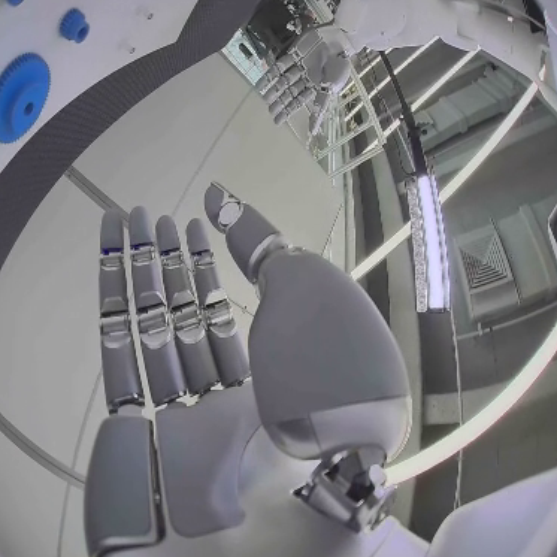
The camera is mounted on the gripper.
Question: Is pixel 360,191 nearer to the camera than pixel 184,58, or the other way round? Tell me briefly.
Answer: Pixel 184,58.

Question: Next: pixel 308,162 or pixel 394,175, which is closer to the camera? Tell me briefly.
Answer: It's pixel 308,162.

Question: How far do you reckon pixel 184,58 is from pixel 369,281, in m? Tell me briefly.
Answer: Just about 2.61 m.

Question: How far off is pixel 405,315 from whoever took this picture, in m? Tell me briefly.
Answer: 2.10 m.

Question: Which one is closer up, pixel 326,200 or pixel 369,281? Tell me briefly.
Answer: Pixel 326,200 is closer to the camera.

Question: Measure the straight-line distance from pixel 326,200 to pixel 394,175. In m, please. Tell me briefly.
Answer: 1.95 m or so.

